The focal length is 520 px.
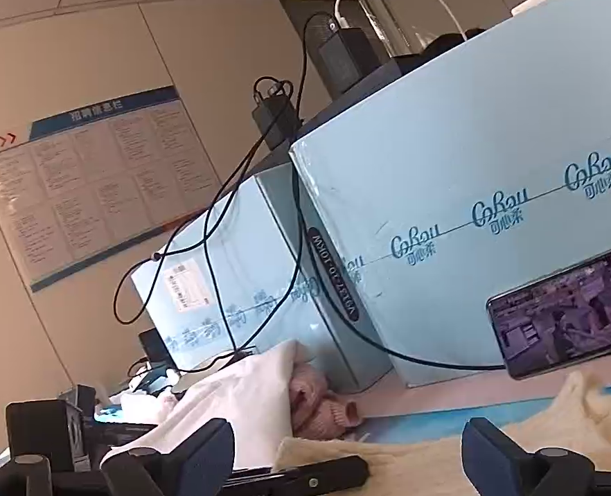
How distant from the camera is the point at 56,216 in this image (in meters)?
2.24

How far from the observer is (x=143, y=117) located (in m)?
2.66

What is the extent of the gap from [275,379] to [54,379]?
1928mm

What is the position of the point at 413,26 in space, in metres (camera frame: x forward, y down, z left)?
(4.214, -1.975, -0.909)

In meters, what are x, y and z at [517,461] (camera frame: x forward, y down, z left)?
(0.091, 0.042, -0.042)

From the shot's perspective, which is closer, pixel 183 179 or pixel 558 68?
pixel 558 68

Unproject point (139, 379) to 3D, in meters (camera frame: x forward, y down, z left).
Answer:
(1.032, 0.271, 0.355)

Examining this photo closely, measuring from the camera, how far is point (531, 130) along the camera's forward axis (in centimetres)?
37.7

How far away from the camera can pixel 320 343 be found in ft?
1.94

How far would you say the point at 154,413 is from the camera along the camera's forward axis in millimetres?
869

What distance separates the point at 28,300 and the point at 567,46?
225.5cm

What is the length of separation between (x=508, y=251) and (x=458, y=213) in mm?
54

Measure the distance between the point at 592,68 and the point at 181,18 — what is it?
3153 mm

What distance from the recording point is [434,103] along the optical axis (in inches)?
16.48

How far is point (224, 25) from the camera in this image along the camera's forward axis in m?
3.21

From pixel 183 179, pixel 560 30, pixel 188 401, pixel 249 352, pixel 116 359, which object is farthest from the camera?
pixel 183 179

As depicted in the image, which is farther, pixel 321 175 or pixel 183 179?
pixel 183 179

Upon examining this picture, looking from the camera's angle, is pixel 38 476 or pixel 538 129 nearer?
pixel 38 476

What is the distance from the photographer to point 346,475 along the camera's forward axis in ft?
0.79

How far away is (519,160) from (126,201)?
7.716 feet

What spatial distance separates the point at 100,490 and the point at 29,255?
2.36 m

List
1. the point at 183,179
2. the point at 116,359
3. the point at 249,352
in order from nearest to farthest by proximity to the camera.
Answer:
1. the point at 249,352
2. the point at 116,359
3. the point at 183,179

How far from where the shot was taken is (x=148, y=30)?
2.82 m
